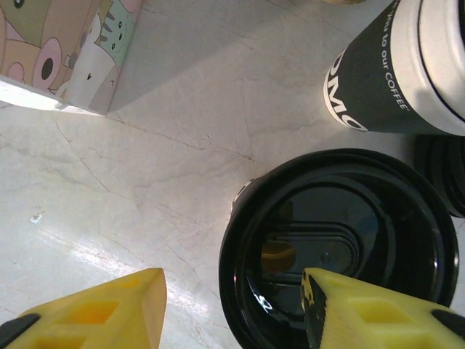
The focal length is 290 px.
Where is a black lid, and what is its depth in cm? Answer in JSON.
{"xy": [338, 248], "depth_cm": 11.7}
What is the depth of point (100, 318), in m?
0.072
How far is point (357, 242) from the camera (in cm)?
11.8
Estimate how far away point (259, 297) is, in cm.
11.1
